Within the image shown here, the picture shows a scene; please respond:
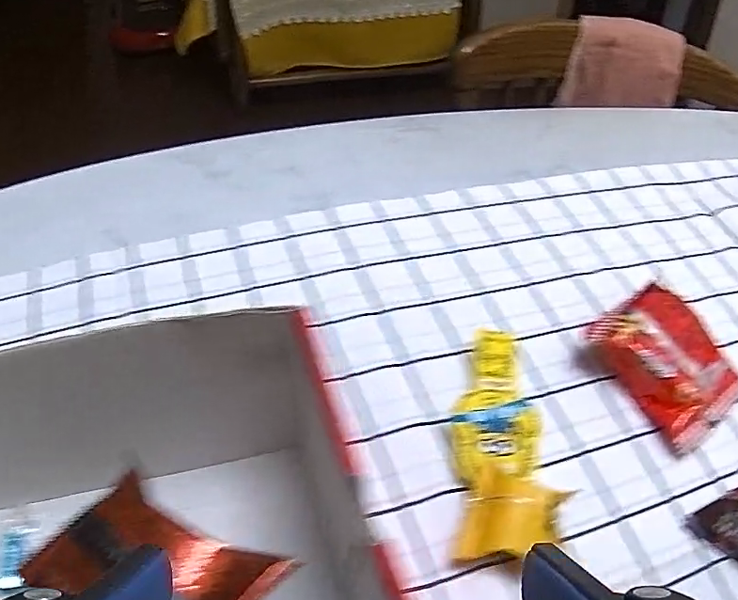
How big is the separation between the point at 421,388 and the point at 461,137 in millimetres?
305

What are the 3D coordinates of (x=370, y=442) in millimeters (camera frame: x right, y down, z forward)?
(1, 79, 388)

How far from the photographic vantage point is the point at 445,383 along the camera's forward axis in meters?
0.423

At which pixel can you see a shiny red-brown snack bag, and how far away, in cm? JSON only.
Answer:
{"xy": [196, 562], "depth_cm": 26.3}

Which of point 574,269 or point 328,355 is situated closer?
point 328,355

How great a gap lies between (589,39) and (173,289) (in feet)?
2.126

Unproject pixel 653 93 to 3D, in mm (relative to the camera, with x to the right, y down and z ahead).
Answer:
(377, -284, 863)

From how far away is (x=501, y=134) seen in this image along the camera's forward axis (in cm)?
65.0

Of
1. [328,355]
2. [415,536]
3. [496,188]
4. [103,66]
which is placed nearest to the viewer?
[415,536]

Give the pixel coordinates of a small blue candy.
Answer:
(13, 552)

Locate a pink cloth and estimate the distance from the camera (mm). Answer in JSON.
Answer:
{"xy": [620, 63], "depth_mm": 847}

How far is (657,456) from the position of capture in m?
0.391

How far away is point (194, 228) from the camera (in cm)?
52.2

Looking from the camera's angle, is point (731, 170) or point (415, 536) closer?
point (415, 536)

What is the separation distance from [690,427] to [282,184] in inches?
14.10

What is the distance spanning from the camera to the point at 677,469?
1.262ft

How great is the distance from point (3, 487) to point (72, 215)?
0.265 meters

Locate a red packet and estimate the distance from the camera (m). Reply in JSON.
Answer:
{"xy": [662, 355], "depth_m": 0.406}

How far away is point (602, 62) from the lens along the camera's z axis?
2.790 ft

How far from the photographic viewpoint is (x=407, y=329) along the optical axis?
1.490ft

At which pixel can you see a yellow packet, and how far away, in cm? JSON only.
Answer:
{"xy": [497, 458], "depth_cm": 37.2}

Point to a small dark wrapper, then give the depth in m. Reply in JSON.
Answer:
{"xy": [737, 524], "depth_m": 0.334}

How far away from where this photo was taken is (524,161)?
2.033ft
